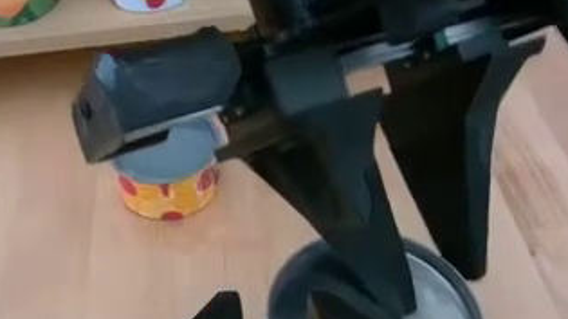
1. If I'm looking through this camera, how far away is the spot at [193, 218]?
0.335m
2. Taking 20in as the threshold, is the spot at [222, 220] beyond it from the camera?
no
